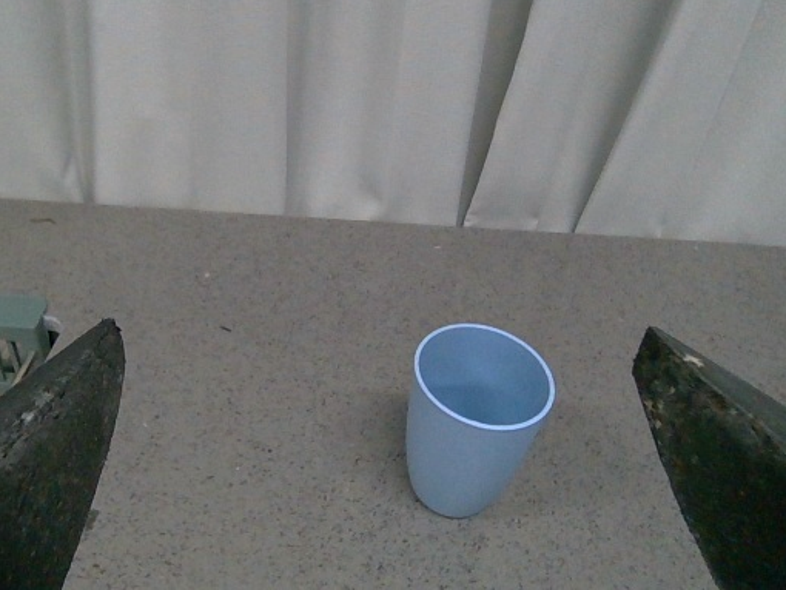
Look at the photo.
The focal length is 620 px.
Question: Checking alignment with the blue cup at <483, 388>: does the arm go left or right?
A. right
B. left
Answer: A

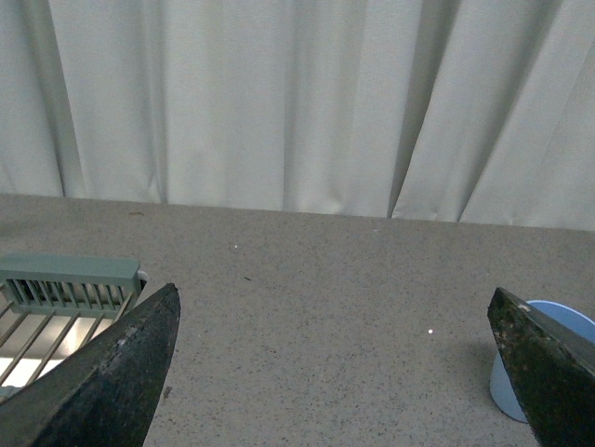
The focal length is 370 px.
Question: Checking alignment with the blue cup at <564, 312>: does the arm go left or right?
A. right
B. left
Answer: A

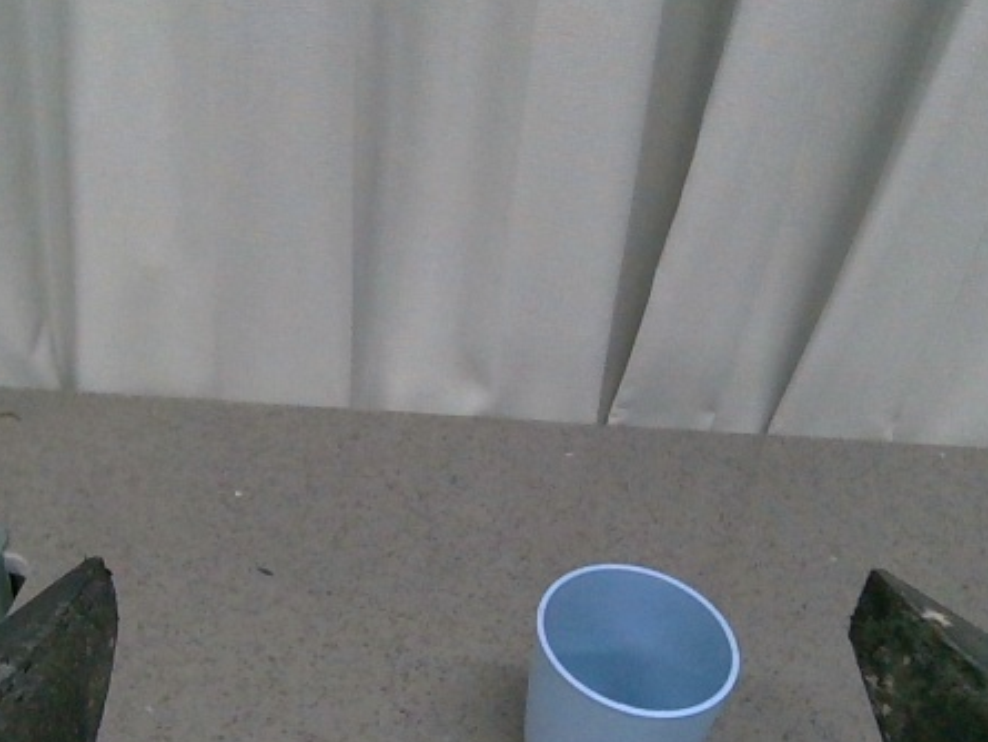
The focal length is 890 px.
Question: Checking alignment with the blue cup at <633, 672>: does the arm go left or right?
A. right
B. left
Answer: A

